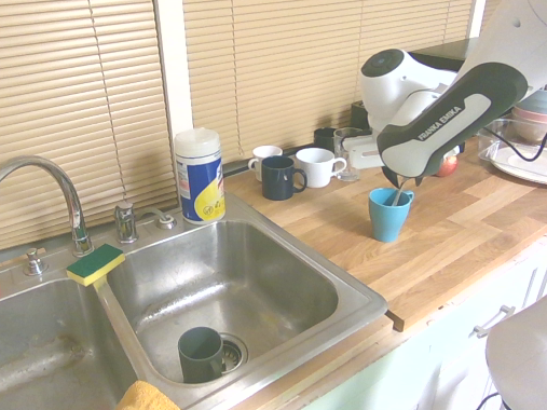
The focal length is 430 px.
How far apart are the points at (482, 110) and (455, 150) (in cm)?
31.3
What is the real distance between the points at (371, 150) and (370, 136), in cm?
2.9
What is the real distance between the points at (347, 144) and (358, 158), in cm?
3.7
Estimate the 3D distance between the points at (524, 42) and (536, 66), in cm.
2.9
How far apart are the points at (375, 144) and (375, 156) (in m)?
0.04
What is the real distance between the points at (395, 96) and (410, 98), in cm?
2.5
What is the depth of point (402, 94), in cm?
68.5
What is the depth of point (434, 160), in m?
0.60
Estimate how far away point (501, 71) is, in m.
0.47
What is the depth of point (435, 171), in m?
0.62
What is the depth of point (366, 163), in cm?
86.2
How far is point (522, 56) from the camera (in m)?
0.46
